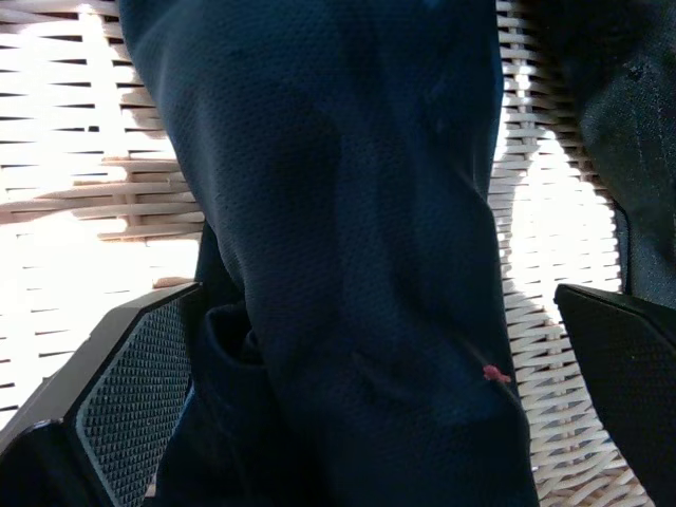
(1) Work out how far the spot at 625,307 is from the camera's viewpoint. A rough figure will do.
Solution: 3 inches
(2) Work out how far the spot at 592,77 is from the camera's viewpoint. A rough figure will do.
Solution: 5 inches
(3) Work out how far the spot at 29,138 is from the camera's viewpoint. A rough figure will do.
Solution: 4 inches
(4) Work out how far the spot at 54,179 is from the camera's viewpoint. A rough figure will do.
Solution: 4 inches
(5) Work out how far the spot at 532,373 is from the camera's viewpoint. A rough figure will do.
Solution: 5 inches
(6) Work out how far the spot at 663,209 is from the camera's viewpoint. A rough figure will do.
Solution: 5 inches
